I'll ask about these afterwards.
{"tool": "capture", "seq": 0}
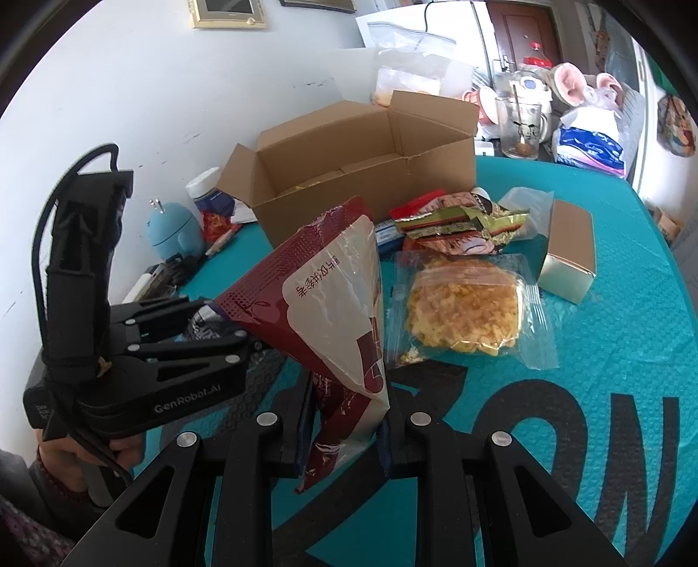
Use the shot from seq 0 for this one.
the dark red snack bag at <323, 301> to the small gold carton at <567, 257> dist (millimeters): 183
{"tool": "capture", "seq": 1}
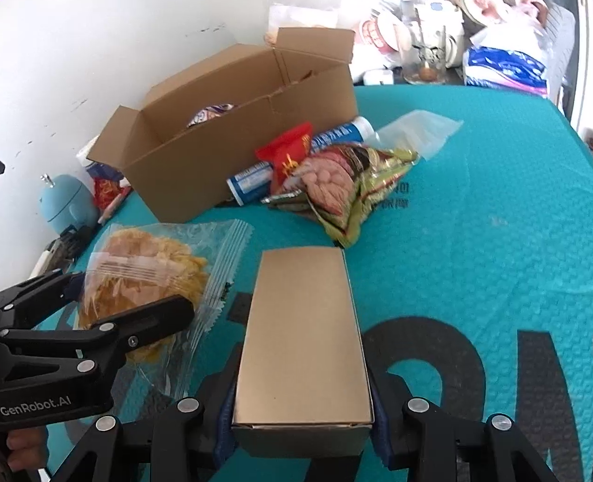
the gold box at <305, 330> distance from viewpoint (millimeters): 103
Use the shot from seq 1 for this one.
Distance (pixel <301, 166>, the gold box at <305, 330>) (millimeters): 129
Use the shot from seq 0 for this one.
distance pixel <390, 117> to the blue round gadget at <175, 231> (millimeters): 389
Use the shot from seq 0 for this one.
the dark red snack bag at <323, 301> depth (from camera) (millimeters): 78
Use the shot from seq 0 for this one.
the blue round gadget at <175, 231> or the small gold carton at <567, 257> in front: small gold carton
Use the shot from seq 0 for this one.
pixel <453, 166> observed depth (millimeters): 229
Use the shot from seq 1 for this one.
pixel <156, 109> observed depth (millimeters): 383
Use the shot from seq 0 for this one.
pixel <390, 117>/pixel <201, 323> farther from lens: pixel <390, 117>
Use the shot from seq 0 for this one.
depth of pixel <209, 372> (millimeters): 102
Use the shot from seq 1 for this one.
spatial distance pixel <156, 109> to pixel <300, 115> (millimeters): 276
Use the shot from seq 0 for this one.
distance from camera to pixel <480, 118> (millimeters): 387
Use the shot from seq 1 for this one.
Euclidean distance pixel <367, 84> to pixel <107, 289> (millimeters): 440
